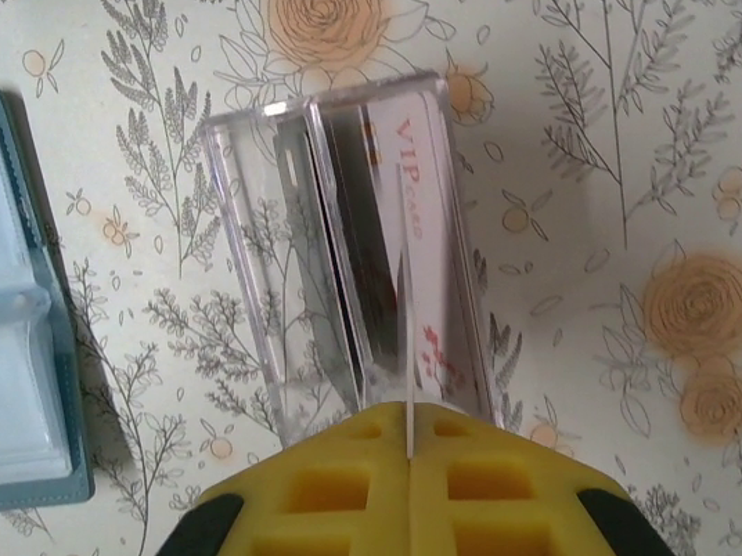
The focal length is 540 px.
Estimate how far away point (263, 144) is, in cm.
19.1
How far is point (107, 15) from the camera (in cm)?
18.4
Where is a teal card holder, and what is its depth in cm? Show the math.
Position in the image: (20, 432)
Endpoints: (24, 148), (24, 506)
Span in the image = 506 - 148 = 358 px
Actual span ≈ 13.6 cm
Depth = focal length × actual span / span in the image = 540 × 13.6 / 358 = 20.5 cm
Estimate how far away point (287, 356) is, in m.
0.208
